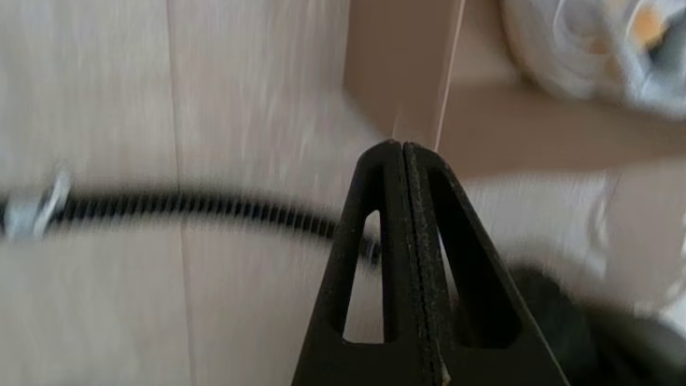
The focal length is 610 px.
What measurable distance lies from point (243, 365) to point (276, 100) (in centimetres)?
25.9

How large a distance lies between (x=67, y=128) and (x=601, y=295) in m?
0.578

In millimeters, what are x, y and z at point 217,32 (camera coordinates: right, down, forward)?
(-77, -99, 372)

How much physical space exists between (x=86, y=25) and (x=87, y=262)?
17.1 cm

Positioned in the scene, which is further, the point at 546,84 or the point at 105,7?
the point at 546,84

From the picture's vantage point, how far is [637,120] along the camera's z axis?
0.419 m

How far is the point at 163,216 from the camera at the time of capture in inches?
16.21

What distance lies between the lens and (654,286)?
71.5 centimetres

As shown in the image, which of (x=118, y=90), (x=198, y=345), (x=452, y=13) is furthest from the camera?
(x=198, y=345)

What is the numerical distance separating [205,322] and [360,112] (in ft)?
0.707

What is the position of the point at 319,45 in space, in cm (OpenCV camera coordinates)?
(-1.6, -9.7, 40.0)

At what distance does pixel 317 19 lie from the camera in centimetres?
38.9

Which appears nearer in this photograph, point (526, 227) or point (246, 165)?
point (246, 165)

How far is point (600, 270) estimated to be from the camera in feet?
2.149

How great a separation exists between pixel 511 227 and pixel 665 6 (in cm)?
26.6

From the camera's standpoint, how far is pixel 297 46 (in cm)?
39.4

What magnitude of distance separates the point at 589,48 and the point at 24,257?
391 millimetres

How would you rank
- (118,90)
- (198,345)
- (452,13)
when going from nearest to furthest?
(452,13) < (118,90) < (198,345)

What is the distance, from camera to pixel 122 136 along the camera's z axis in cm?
38.8

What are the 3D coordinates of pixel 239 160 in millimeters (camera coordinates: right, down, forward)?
(-73, -23, 427)

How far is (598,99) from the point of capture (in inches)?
17.14

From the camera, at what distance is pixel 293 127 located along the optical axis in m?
0.427

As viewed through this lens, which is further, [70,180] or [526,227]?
[526,227]
